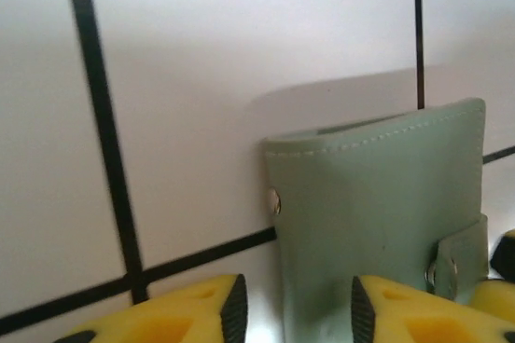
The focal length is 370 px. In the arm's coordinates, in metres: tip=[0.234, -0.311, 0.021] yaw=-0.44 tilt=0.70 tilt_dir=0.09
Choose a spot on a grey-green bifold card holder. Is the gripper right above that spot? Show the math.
Grey-green bifold card holder: at (377, 197)
Spot straight below the gripper: (299, 292)
Error right in the image ≈ 0.020 m
Error up in the image ≈ 0.024 m
Image right, in the arm's axes = (cos(yaw), sin(yaw)) = (cos(-0.44), sin(-0.44)) = (0.905, -0.426)
Image up, in the arm's axes = (-sin(yaw), cos(yaw)) = (0.426, 0.905)
Move = error right × image right + error up × image up = 0.020 × (0.905, -0.426) + 0.024 × (0.426, 0.905) = (0.028, 0.013) m
Goal = tip + move = (0.234, -0.311) + (0.028, 0.013) = (0.262, -0.298) m
Length of the move = √(0.028² + 0.013²) = 0.031 m
Lined up (within 0.02 m)? 0.031 ≥ 0.02, so no
